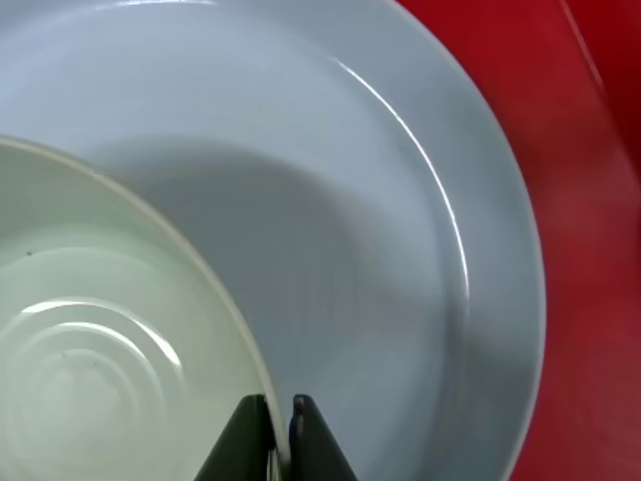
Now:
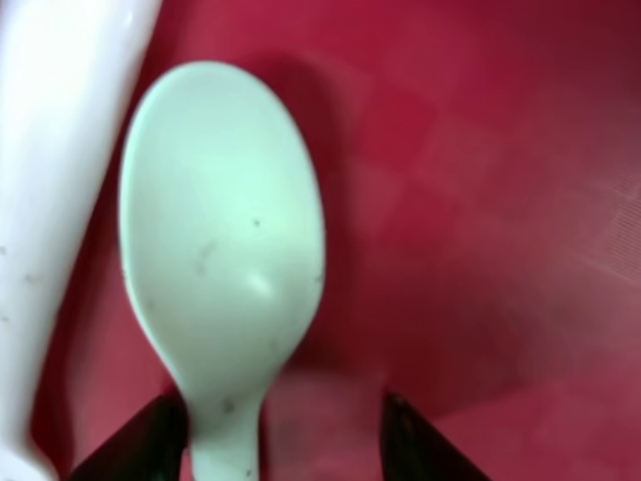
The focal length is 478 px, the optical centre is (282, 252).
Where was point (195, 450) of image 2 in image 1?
moved
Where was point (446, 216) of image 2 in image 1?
out of view
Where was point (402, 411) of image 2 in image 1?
on the gripper
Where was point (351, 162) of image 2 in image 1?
out of view
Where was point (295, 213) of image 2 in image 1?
out of view
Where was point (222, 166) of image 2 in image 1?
out of view
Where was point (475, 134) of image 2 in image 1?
out of view
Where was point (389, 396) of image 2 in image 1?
on the gripper
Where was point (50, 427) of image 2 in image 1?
out of view
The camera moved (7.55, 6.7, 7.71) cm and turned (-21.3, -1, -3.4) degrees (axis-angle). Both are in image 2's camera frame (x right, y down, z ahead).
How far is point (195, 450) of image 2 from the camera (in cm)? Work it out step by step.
Same point in image 1: it moved, so can't triangulate
Depth by eye ~ 8.8 cm
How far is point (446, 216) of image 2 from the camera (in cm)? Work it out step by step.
Same point in image 1: out of view, so can't triangulate
Depth by eye ~ 8.6 cm
